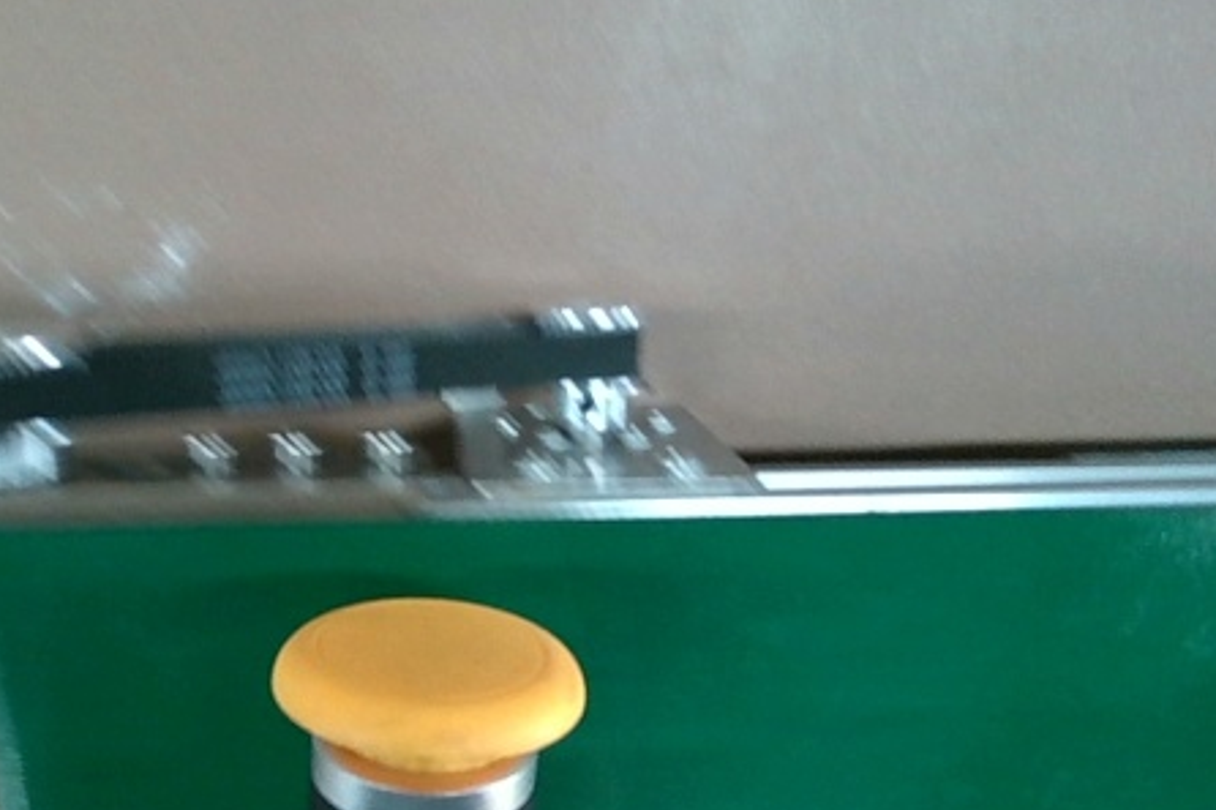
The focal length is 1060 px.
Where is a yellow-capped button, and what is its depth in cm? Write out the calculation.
Location: (423, 688)
Opposite edges: (274, 685), (584, 685)
Apparent span = 584 - 274 = 310 px
Actual span ≈ 4.0 cm
Depth = focal length × actual span / apparent span = 1060 × 4.0 / 310 = 13.7 cm
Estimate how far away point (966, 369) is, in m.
0.238
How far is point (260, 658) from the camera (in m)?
0.176
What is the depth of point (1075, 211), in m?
0.228
